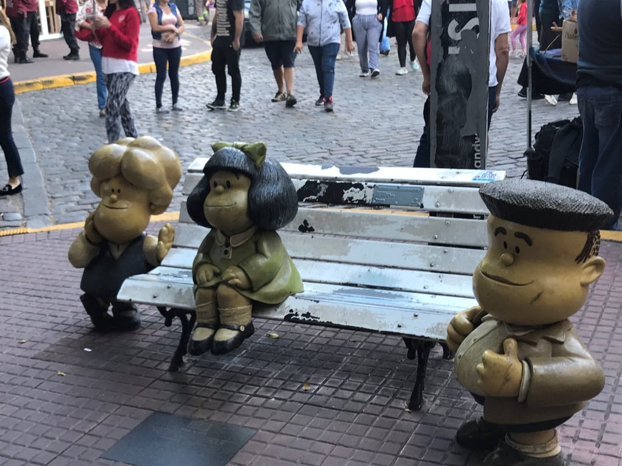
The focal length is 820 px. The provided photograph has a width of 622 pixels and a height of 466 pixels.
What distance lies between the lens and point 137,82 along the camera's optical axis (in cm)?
1484

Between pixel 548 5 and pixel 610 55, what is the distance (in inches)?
231

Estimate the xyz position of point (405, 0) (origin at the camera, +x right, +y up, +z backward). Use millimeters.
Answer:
(1631, 4022, -14203)

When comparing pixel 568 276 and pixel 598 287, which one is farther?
pixel 598 287

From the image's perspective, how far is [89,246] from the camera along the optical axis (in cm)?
470

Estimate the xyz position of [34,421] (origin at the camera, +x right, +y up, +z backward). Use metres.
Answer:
(-1.34, -0.91, -3.98)

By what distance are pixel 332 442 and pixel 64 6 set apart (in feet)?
49.6

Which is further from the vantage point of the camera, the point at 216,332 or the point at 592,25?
the point at 592,25

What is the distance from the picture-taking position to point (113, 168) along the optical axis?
448 cm

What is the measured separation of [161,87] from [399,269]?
8160 millimetres

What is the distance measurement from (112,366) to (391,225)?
1.71 metres

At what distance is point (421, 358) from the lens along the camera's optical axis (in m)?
3.91

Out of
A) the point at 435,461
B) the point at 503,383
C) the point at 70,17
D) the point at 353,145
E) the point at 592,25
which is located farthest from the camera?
the point at 70,17

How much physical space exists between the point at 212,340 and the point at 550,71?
4.63m

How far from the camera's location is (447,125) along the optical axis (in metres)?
5.32

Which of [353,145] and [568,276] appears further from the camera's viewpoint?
[353,145]

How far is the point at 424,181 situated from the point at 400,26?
34.9 feet

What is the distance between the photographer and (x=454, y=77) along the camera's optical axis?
521 cm

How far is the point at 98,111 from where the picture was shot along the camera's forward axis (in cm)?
1221

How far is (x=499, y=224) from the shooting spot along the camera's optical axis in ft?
9.95

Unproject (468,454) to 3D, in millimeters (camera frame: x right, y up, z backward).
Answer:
(680, -958, -3551)

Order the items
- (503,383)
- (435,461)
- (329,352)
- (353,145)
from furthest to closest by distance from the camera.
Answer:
(353,145), (329,352), (435,461), (503,383)

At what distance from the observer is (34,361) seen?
4617mm
